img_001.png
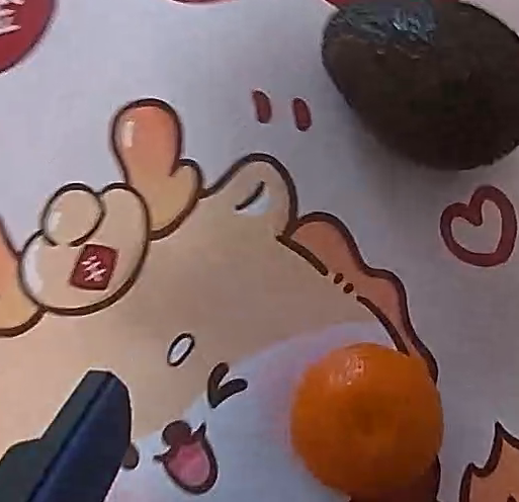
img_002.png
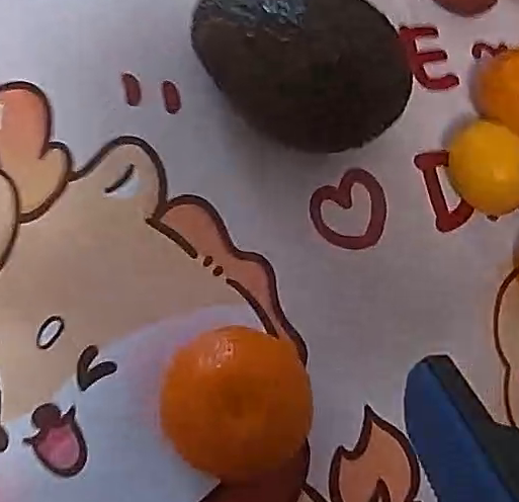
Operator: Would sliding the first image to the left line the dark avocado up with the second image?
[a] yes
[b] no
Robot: a
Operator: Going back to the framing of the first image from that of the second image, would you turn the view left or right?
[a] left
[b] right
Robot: a
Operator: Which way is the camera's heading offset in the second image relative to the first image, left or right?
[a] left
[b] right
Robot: b
